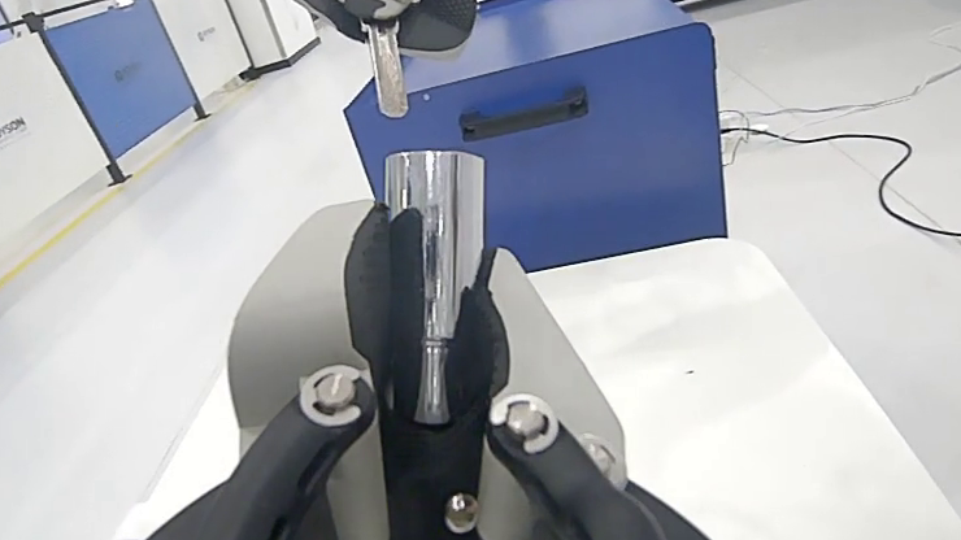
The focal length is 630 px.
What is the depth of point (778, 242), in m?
1.680
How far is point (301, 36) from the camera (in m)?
7.000
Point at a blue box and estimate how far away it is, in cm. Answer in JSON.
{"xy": [581, 87], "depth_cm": 66.8}
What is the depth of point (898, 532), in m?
0.350
